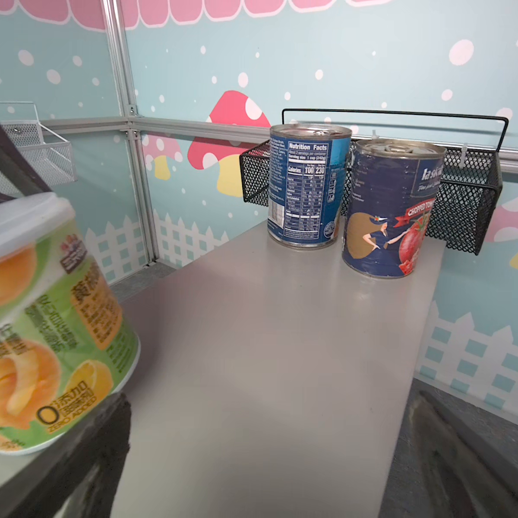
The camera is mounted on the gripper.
Measured at the fingertips, my distance to the basket located at (x=462, y=236) is 36 centimeters.
For a straight-on approach to the dark blue can located at (x=399, y=168), shift the end effector 11 centimeters to the right and 4 centimeters up.
Depth-wise, along the approach, the dark blue can located at (x=399, y=168) lies in front of the fingers by 17 centimeters.
